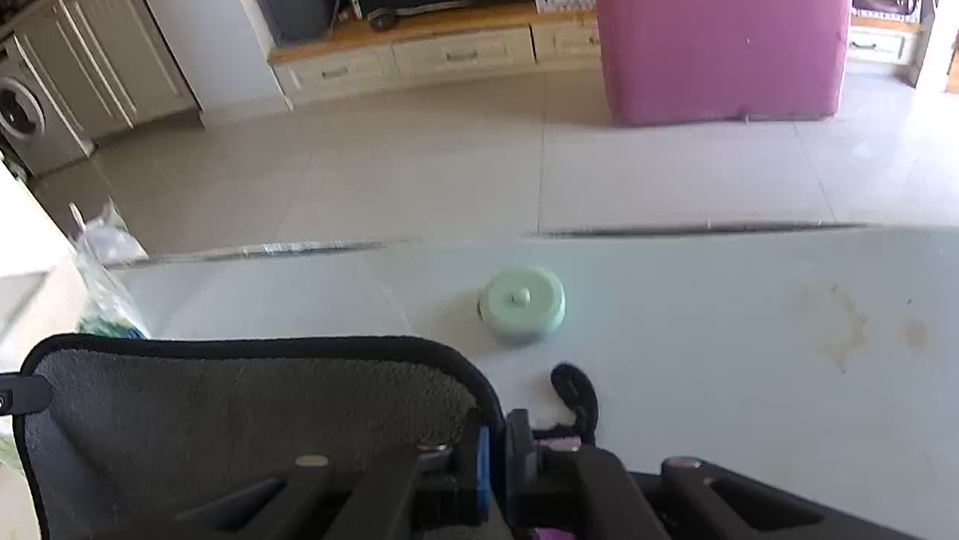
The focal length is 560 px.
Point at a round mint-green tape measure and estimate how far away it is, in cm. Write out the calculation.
Position in the image: (524, 303)
Edge pixels: (478, 306), (564, 303)
Span in the image = sqrt((564 - 478)**2 + (306 - 303)**2) = 86 px
Physical span ~ 5.1 cm
Distance = focal length * physical span / span in the image = 560 * 5.1 / 86 = 33.2 cm
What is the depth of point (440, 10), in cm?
175.7
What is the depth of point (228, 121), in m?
2.087
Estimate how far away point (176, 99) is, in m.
2.011
